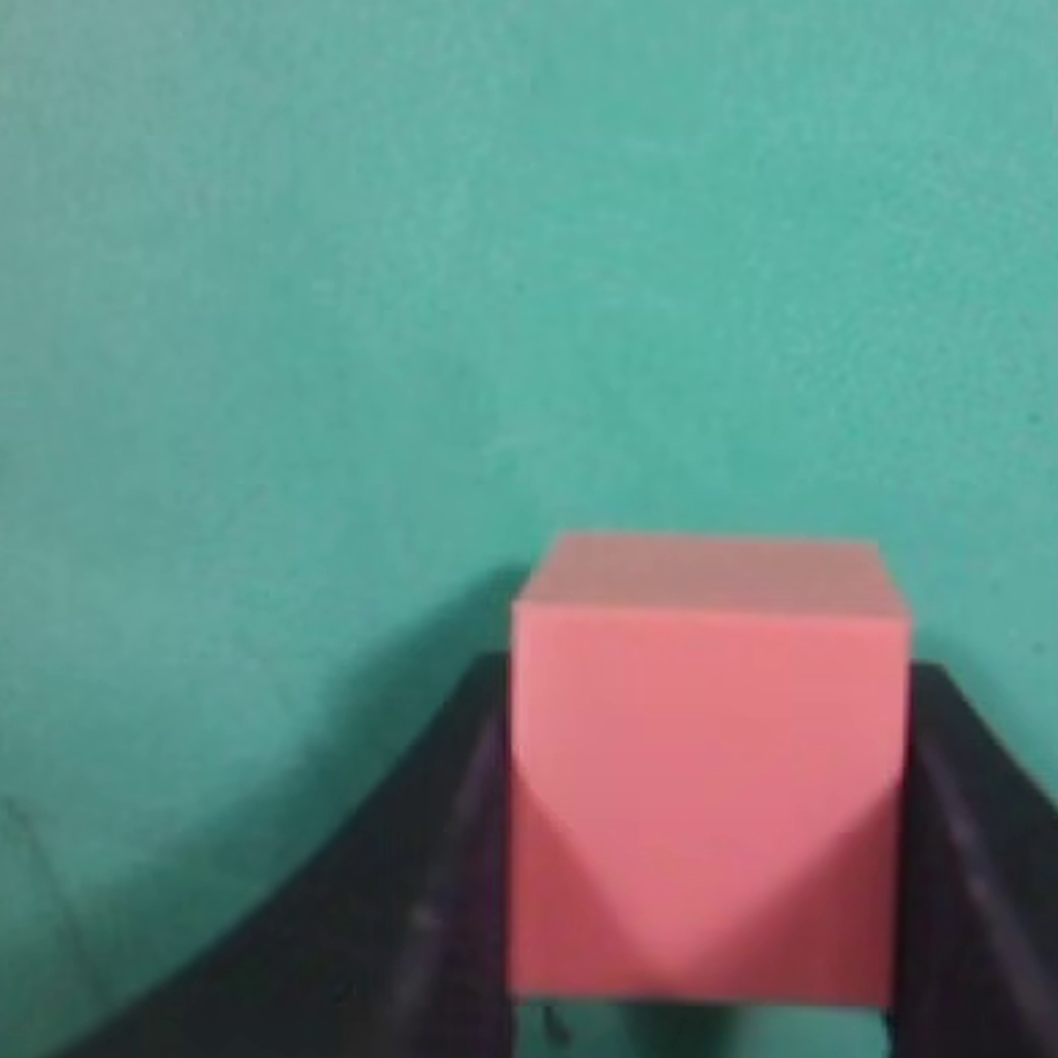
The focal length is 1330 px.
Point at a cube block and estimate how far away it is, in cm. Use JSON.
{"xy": [708, 684], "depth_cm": 10.0}
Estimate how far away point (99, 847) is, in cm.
13.2
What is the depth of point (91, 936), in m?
0.132
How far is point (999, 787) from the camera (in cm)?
9.4
